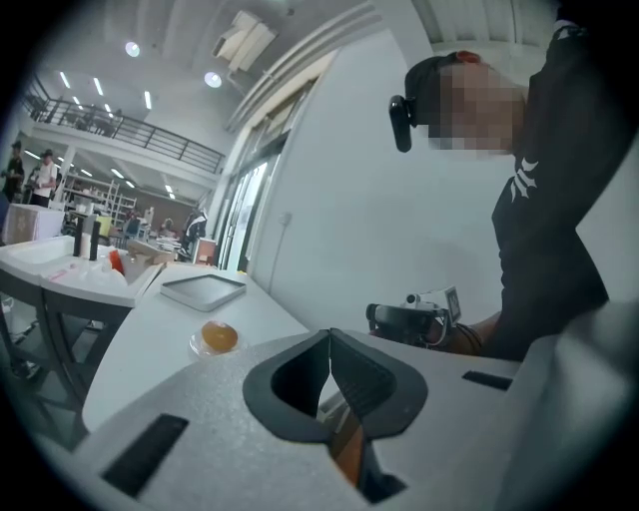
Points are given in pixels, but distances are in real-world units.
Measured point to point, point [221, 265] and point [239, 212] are 1096 mm apart.
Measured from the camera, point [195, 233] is 2794 mm away.
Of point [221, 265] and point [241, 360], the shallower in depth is point [241, 360].
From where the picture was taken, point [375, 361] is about 63 mm away.
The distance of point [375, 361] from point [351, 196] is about 736 mm.
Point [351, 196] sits 703 mm from the camera.
